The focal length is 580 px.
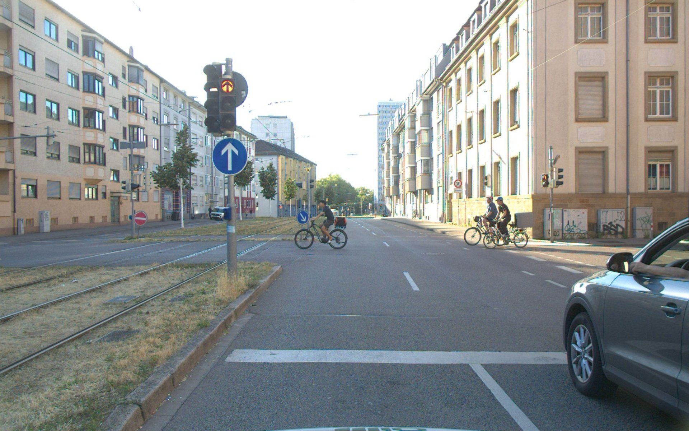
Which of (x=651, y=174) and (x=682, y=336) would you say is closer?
(x=682, y=336)

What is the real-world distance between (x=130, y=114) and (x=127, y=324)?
53930mm

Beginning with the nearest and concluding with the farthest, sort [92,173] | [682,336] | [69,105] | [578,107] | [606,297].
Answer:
[682,336], [606,297], [578,107], [69,105], [92,173]

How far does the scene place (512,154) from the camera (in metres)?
30.6

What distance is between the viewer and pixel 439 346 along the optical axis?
21.4 feet

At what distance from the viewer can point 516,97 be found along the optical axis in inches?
1200

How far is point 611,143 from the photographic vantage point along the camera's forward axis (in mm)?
27553

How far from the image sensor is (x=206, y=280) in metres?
11.4

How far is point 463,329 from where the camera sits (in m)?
7.45

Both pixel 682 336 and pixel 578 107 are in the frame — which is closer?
pixel 682 336

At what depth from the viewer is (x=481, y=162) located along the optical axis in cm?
3708

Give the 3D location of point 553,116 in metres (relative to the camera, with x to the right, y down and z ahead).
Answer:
(9.61, -4.28, 27.42)

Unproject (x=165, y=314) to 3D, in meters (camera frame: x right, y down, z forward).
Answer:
(-2.45, 1.30, 7.70)

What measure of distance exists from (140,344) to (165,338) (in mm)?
364

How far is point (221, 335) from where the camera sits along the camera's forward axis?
22.3 ft

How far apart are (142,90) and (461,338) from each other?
57.4m

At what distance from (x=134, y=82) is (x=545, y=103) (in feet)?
142

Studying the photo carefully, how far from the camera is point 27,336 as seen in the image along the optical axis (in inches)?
269

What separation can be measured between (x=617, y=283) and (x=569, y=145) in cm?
2473

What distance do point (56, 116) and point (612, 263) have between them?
149ft

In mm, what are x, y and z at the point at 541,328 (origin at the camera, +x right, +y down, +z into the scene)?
(2522, 1453, 7621)

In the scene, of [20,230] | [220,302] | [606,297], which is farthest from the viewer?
[20,230]

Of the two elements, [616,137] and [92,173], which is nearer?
[616,137]
